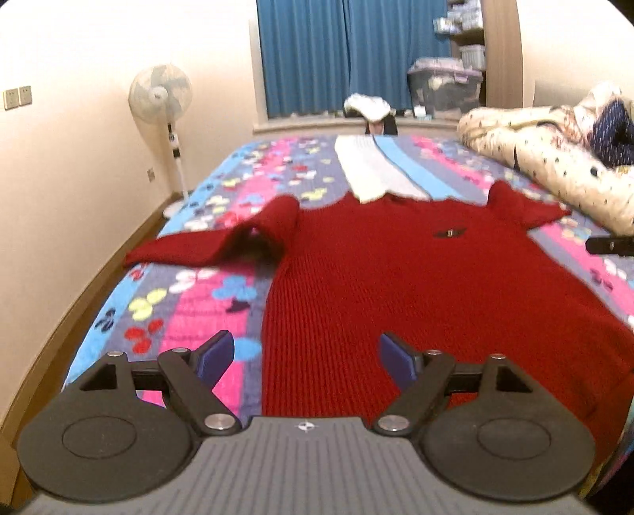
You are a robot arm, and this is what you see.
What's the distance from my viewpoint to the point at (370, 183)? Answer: 80.5 centimeters.
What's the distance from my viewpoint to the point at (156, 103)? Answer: 149.5 centimeters.
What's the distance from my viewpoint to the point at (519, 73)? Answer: 161.2 centimeters.
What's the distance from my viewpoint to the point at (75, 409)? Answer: 4.9 centimeters.
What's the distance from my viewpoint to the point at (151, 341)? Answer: 32.5 centimeters.
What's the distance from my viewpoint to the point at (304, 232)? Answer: 51.6 centimeters.
